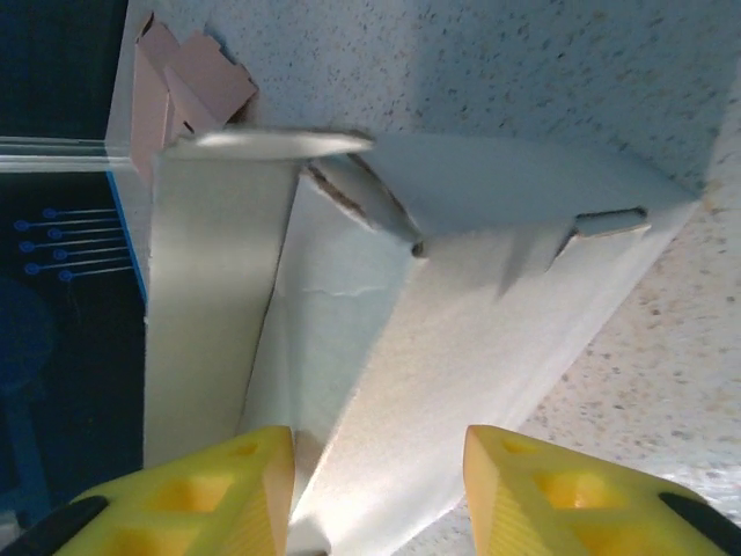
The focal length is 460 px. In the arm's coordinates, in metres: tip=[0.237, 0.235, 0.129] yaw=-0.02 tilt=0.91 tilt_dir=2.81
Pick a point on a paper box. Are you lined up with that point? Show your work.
Paper box: pixel (463, 336)
Where the gripper would land, going straight down: (378, 451)
Gap right in the picture ≈ 0.010 m
Gap up in the picture ≈ 0.024 m
Picture right, in the arm's axes = (cos(yaw), sin(yaw)) = (cos(-0.02), sin(-0.02)) = (1.000, -0.020)
Picture up, in the arm's axes = (-sin(yaw), cos(yaw)) = (0.020, 1.000)
Move = gap right × picture right + gap up × picture up = 0.010 × (1.000, -0.020) + 0.024 × (0.020, 1.000) = (0.010, 0.024) m
Goal = tip + move = (0.237, 0.235) + (0.010, 0.024) = (0.247, 0.259) m
Distance to move = √(0.010² + 0.024²) = 0.026 m
Lined up (within 0.02 m)? 0.026 ≥ 0.02, so no
